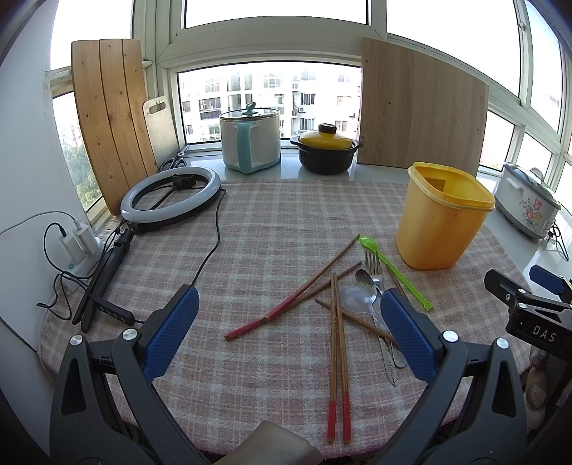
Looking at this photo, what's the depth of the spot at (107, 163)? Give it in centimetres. 36.7 centimetres
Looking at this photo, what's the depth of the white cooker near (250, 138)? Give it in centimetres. 49.6 centimetres
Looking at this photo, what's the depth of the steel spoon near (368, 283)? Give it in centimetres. 28.8 centimetres
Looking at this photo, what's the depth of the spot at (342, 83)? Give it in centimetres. 61.5 centimetres
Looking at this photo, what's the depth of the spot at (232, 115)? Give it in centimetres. 52.1 centimetres
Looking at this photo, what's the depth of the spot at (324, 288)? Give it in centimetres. 28.9 centimetres
